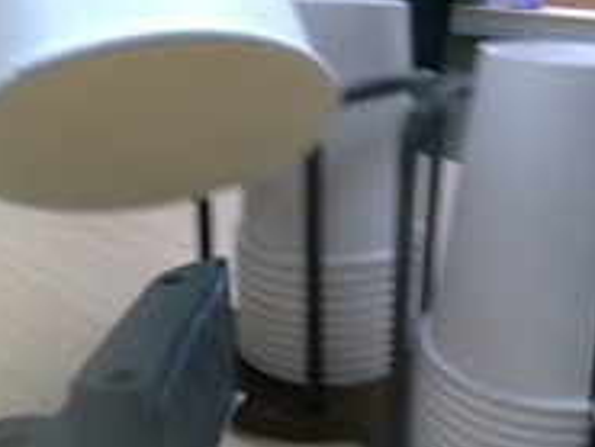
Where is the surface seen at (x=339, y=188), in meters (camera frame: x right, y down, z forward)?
(0.015, -0.012, 0.246)

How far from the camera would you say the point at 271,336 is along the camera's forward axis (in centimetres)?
26.9

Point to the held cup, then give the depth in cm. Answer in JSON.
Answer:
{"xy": [133, 59], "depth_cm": 11.8}

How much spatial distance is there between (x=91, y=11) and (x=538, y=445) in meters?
0.153

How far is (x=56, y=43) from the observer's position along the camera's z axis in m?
0.115

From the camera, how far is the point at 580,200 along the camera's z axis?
16.8 cm

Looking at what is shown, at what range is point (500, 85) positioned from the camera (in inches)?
6.99

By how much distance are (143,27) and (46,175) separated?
0.047 m

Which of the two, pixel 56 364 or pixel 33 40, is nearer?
pixel 33 40

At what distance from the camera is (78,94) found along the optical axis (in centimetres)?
12.4

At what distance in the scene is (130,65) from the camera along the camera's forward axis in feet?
0.394

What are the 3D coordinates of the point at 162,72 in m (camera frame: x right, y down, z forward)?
(-0.023, -0.026, 0.123)

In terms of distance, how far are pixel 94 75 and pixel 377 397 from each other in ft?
0.584

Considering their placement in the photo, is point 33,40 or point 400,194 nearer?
point 33,40

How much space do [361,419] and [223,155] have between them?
0.130 metres

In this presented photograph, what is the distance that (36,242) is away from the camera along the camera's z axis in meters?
0.443

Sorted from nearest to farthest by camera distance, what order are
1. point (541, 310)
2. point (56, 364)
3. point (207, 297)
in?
point (207, 297) < point (541, 310) < point (56, 364)

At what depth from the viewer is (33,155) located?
139 mm
